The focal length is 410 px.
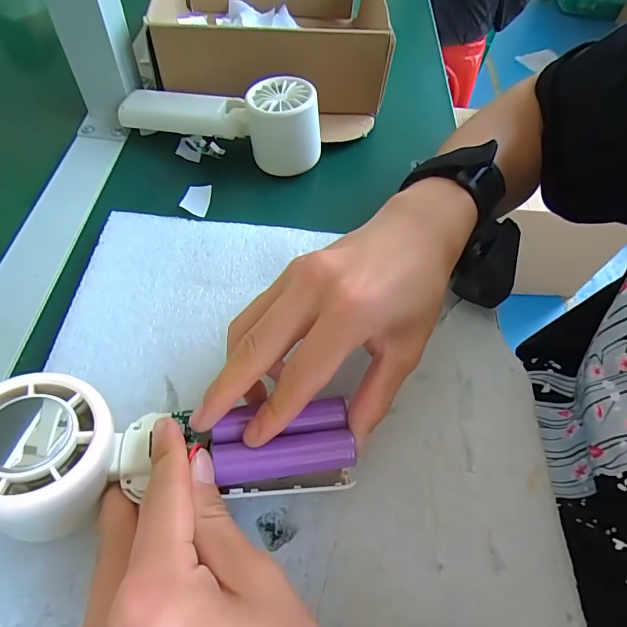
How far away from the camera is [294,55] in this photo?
1.135 feet

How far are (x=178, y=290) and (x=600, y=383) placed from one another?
0.260 meters

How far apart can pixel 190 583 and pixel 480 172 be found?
0.775 feet

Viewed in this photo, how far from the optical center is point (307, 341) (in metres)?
0.173

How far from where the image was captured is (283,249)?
0.945 feet

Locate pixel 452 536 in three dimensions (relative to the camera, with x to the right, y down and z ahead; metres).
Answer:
(0.068, 0.110, 0.203)

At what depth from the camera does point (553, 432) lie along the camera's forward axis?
0.995ft

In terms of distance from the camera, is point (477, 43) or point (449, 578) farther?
point (477, 43)

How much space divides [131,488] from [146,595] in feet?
0.229

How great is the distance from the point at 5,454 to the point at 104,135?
29.4 cm

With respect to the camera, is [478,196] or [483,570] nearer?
[483,570]

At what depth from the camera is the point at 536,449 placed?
0.745ft

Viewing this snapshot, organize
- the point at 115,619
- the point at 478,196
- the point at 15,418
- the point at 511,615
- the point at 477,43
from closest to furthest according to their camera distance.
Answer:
the point at 115,619 → the point at 15,418 → the point at 511,615 → the point at 478,196 → the point at 477,43

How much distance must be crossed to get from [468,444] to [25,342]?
26.7cm

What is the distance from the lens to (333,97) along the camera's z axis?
1.243ft

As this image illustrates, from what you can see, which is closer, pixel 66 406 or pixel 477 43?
pixel 66 406

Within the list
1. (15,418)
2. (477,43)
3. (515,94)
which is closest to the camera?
(15,418)

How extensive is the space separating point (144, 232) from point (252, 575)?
0.229 meters

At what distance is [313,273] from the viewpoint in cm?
17.4

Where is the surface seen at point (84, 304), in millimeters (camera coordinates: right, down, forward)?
(-141, -6, 254)

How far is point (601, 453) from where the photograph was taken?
230mm

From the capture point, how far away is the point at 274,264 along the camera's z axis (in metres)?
0.280

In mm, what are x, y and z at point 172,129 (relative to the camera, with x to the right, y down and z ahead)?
(-115, -151, 337)
